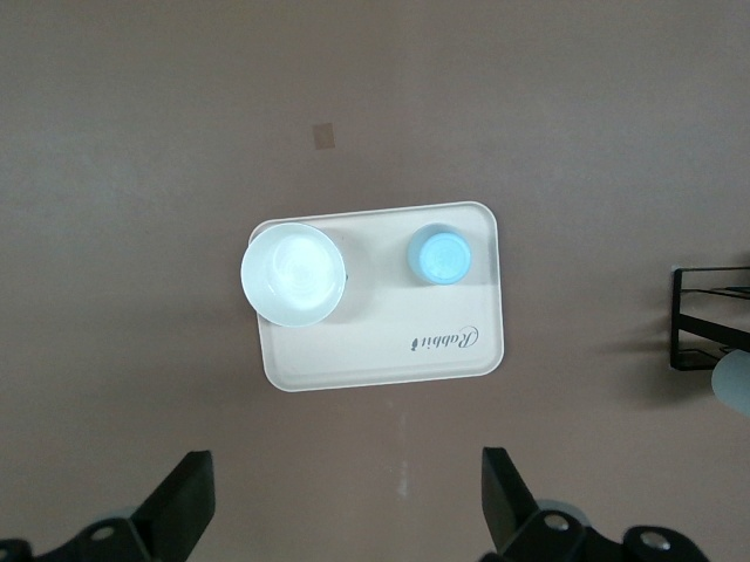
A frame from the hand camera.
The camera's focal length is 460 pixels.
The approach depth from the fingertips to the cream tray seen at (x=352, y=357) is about 0.418 m.
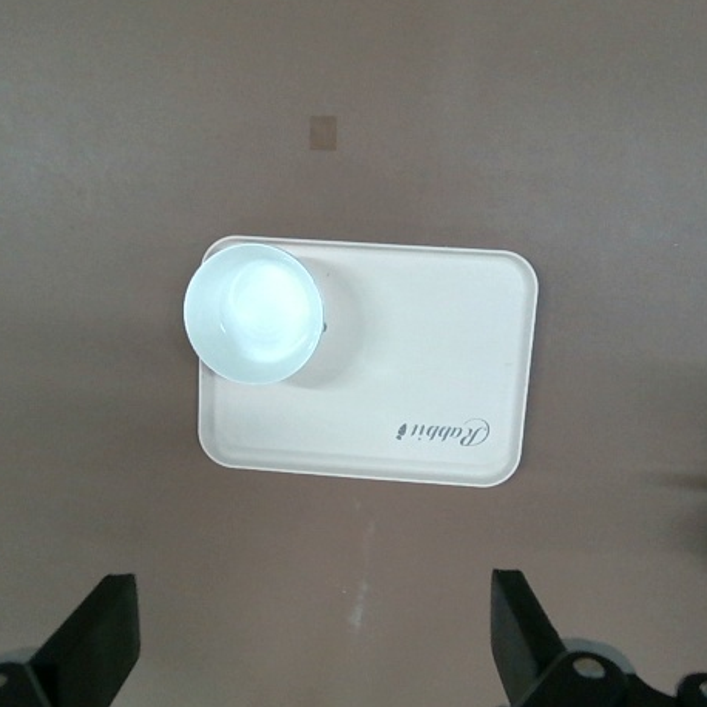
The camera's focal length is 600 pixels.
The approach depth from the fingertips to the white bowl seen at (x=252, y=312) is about 0.386 m.
